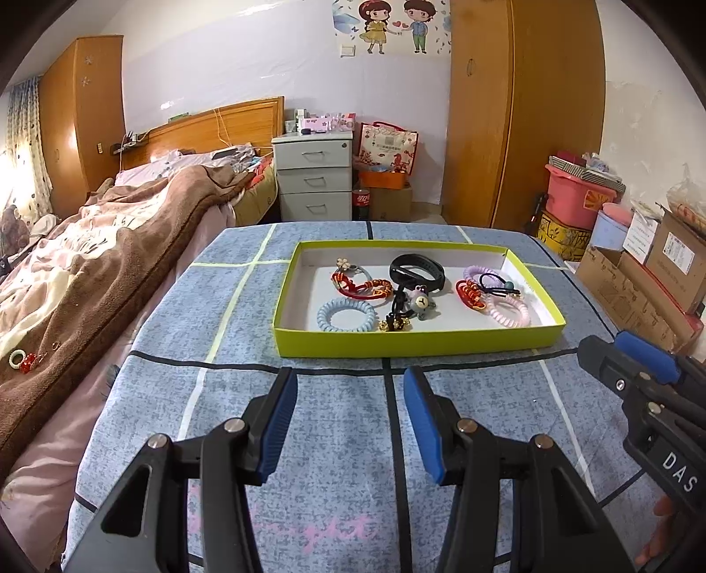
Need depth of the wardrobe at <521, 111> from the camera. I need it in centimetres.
68.4 cm
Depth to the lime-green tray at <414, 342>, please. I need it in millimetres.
210 mm
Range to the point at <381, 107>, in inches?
54.2 in
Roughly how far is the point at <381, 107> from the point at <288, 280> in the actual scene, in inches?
65.5 in
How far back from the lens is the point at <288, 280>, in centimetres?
26.5 cm
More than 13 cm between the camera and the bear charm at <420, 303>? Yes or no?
Yes
